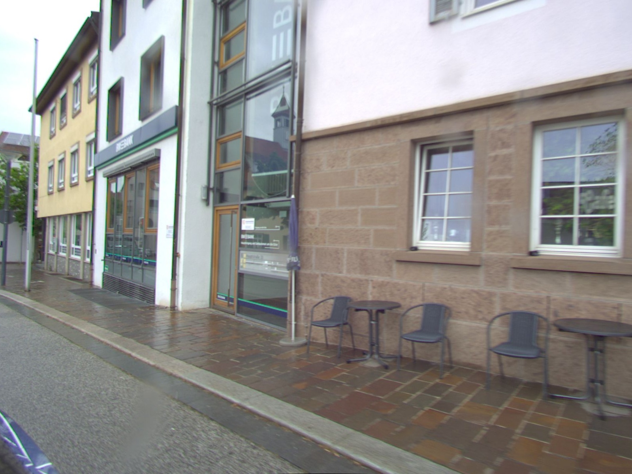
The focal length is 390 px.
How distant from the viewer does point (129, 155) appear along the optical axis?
1173 cm

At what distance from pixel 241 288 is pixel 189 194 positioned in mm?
2370

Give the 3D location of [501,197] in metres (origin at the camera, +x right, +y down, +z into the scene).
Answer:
(2.14, -0.44, 4.49)

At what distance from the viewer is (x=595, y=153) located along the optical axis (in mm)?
4197

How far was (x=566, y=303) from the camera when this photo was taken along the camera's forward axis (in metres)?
3.99

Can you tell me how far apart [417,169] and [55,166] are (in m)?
23.4

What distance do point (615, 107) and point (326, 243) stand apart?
3844 millimetres

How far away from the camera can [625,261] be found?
11.9ft

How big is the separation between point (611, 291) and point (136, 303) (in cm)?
978

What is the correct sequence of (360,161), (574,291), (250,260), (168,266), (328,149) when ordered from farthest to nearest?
(168,266), (250,260), (328,149), (360,161), (574,291)

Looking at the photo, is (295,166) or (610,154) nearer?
(610,154)

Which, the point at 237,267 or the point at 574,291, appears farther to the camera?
the point at 237,267

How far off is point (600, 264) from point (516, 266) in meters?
0.77

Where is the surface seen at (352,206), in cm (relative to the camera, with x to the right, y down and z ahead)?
(54, -43, 578)

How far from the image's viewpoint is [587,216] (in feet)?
13.6

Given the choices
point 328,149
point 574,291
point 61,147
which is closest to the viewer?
point 574,291

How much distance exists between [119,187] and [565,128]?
12681mm

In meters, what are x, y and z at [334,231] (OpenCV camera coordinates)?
(0.28, -0.08, 5.97)

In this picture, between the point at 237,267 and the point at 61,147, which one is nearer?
the point at 237,267

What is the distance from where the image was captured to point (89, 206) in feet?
53.9

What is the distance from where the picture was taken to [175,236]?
8728 mm

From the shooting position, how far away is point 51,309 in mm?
9238

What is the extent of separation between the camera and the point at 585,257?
403cm
